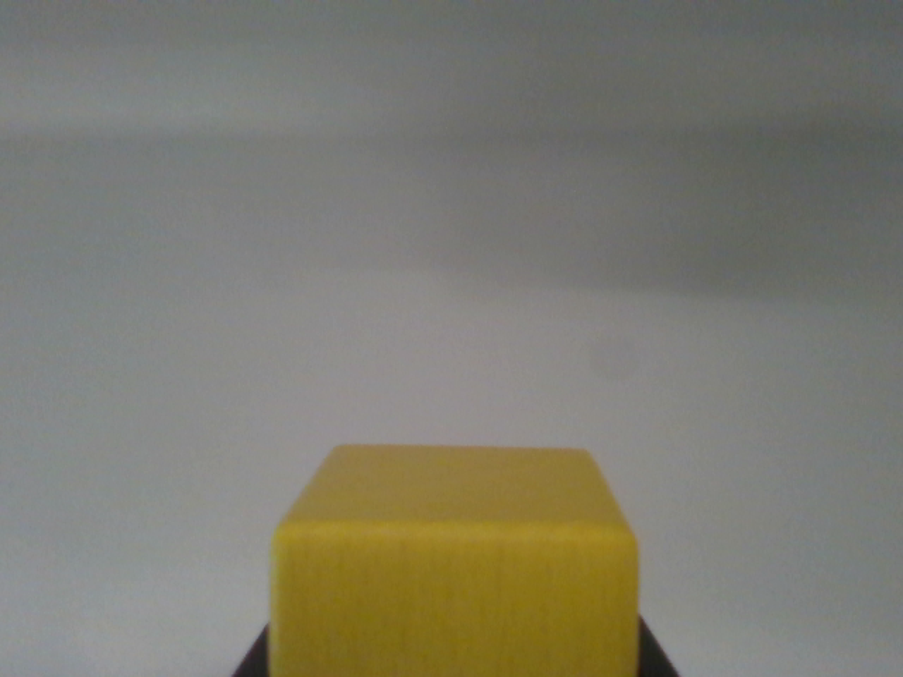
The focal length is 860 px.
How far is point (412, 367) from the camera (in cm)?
25.4
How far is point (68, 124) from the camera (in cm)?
25.0
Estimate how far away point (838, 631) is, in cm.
25.8
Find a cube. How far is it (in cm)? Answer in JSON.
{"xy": [428, 560], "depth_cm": 8.9}
